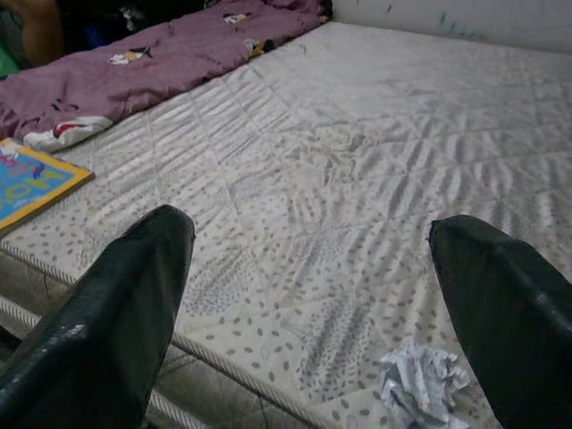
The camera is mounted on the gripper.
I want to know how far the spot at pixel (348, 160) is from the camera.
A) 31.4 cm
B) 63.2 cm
B)
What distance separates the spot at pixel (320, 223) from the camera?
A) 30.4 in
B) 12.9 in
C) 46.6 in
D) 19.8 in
D)
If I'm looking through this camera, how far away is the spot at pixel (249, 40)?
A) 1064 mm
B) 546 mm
A)
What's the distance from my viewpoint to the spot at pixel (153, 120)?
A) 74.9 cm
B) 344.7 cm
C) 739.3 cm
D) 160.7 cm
A)
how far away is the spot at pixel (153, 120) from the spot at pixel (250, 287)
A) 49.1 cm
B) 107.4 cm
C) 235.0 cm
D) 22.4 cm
A)
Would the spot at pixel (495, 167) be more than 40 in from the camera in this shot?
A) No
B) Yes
A)
